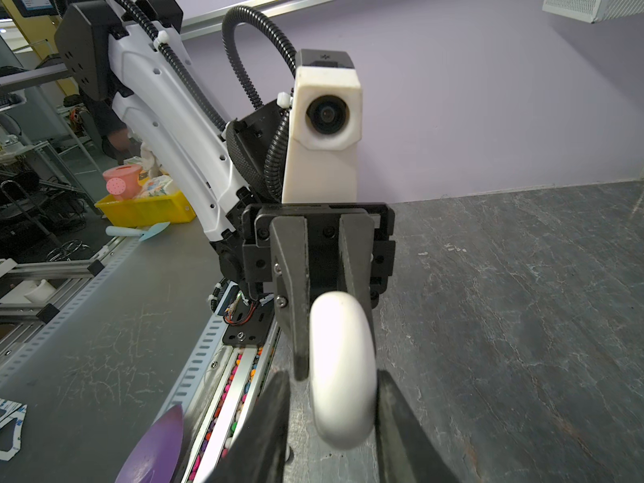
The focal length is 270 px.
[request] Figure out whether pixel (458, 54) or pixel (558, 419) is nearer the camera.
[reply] Pixel (558, 419)
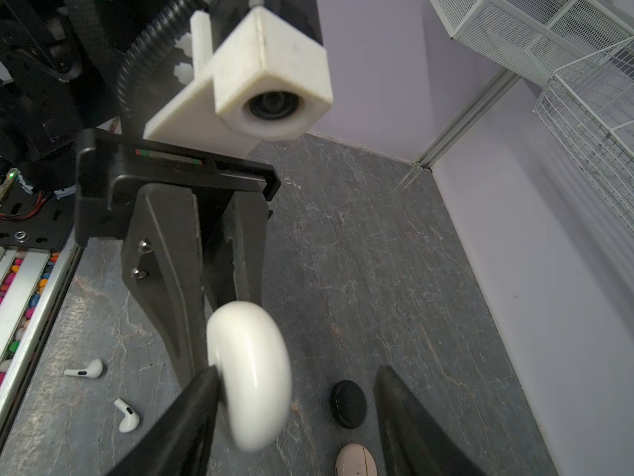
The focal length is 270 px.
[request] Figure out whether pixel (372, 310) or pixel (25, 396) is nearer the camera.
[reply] Pixel (25, 396)
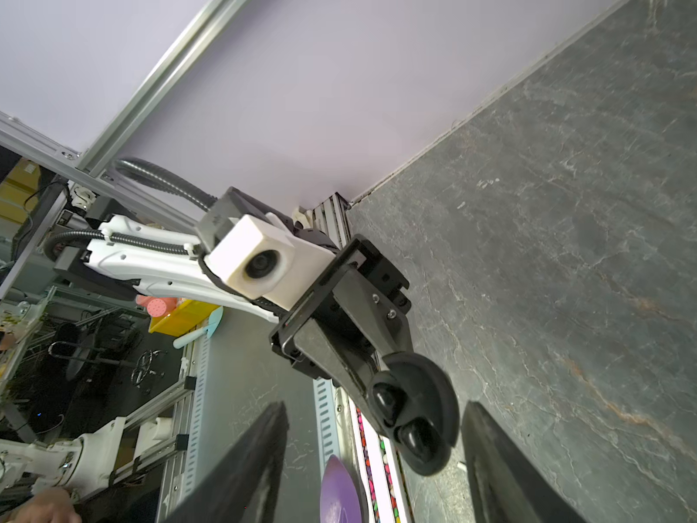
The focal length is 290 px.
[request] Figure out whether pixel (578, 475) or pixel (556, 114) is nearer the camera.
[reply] Pixel (578, 475)
